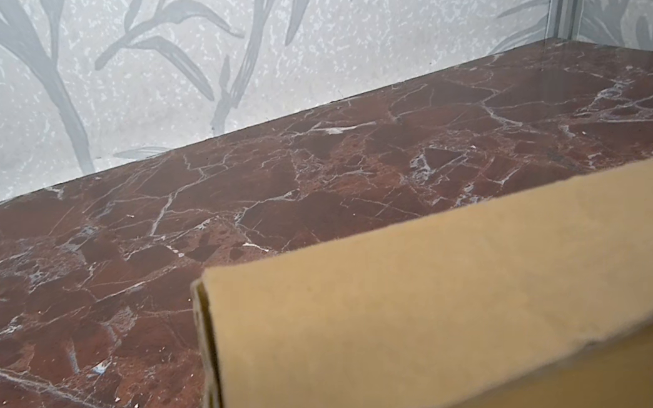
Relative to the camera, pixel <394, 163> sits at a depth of 0.474 m.
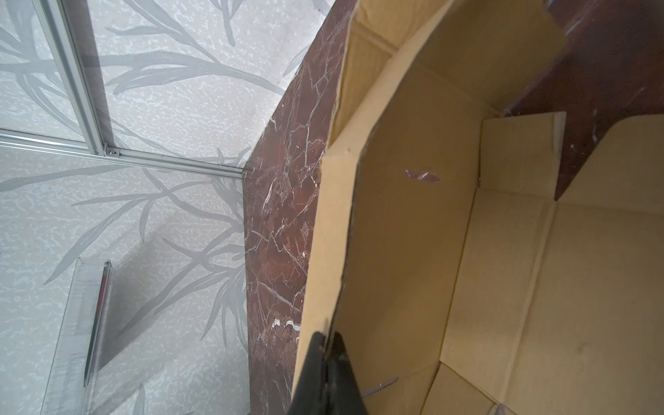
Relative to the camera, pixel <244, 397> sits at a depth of 0.691 m.
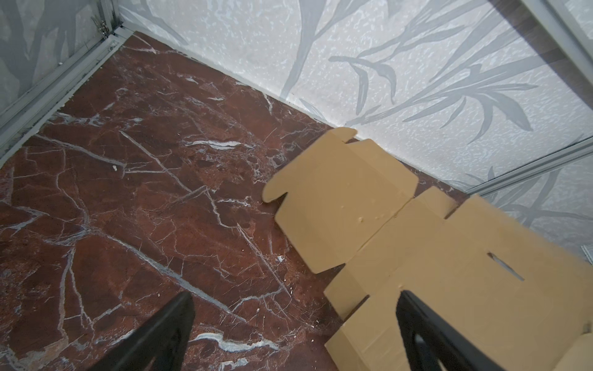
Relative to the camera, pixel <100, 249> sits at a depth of 0.259 m.
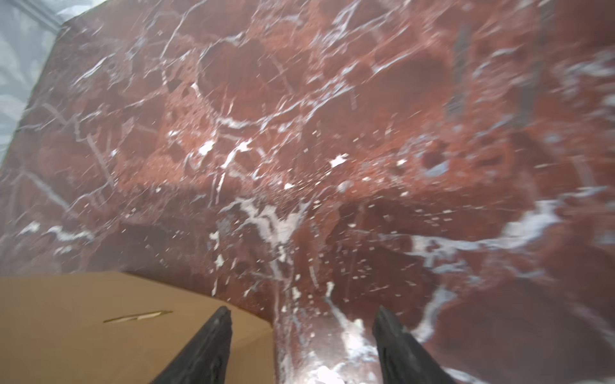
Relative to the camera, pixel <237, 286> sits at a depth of 0.195 m.
